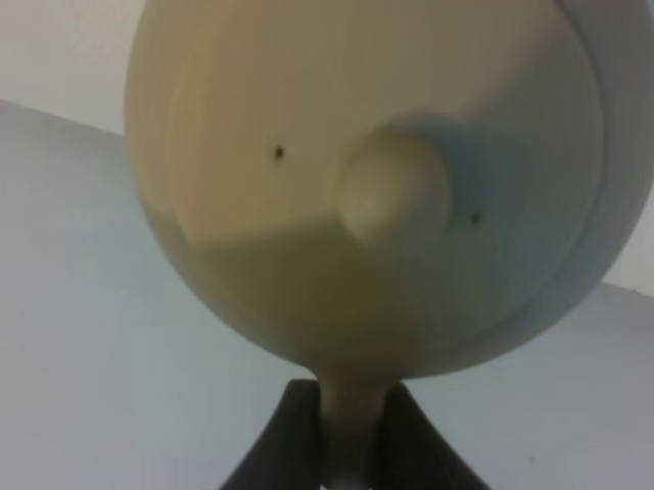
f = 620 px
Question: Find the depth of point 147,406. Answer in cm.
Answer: 40.2 centimetres.

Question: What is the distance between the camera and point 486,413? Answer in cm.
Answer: 36.8 centimetres.

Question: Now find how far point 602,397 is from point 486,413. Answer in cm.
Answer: 6.9 centimetres.

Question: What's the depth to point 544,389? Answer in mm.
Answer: 372 millimetres.

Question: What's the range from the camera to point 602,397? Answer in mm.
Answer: 370 millimetres.

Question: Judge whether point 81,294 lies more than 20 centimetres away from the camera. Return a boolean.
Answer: True

